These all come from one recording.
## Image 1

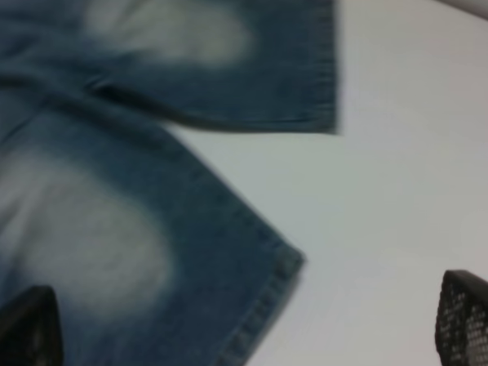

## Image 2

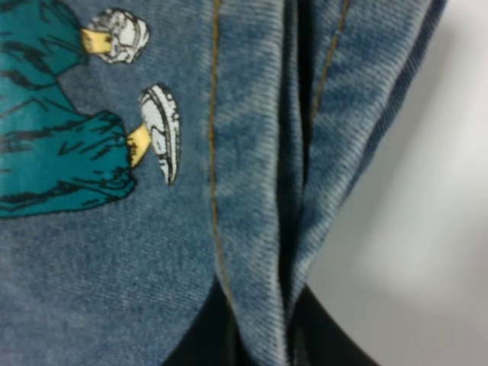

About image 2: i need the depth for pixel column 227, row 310 Around 0.095 m.
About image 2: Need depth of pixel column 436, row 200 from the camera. About 0.192 m from the camera.
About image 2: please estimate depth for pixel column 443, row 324 About 0.206 m from the camera.
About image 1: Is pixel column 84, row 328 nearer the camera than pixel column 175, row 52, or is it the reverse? Pixel column 84, row 328 is closest.
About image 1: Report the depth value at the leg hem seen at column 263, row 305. 0.390 m or so.
